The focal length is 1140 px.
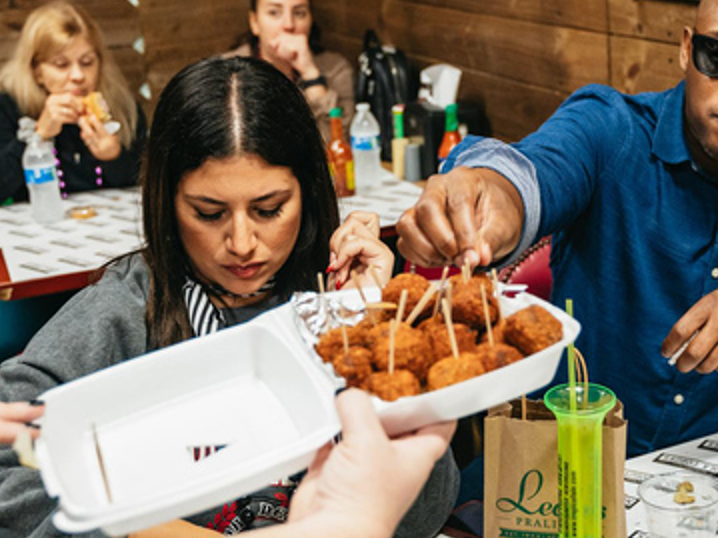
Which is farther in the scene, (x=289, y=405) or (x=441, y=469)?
(x=441, y=469)

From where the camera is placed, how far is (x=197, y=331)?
1993mm

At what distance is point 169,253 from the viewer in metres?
2.03

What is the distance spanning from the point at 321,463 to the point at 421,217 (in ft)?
1.67

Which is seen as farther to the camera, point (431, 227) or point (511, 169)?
point (511, 169)

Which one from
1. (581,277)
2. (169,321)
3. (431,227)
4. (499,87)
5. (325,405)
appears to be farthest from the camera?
(499,87)

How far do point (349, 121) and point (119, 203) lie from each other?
1.05 m

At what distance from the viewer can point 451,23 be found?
4366 millimetres

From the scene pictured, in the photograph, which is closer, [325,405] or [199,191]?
[325,405]

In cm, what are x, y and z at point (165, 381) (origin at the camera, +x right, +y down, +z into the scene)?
(-22, 13, 138)

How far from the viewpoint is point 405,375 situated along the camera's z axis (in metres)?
1.26

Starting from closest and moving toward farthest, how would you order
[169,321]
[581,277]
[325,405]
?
[325,405] < [169,321] < [581,277]

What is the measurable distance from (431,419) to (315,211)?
3.16 ft

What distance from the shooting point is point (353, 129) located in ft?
13.3

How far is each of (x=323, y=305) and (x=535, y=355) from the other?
1.04 ft

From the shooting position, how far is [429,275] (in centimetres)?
322

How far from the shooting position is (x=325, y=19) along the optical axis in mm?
5652

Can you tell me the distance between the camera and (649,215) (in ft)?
7.29

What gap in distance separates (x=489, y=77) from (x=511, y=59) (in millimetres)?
191

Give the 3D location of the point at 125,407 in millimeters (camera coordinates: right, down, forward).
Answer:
(-261, 155, 1345)

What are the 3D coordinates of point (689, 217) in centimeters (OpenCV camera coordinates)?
(65, -10, 220)

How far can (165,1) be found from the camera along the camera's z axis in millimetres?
5417

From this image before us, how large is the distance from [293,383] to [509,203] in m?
0.66
